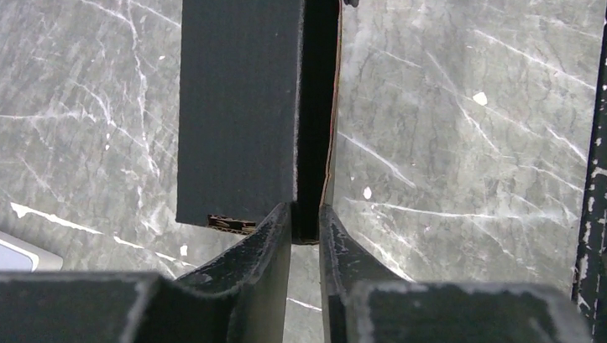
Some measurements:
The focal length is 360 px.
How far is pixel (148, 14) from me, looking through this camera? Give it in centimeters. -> 35.7 centimeters
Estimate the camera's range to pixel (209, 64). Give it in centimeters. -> 17.2 centimeters
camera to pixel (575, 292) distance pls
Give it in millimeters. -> 207 millimeters
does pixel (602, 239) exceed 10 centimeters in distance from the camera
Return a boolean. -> True
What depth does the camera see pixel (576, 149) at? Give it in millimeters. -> 229 millimeters
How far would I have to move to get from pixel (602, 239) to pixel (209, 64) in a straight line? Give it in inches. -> 9.8 inches
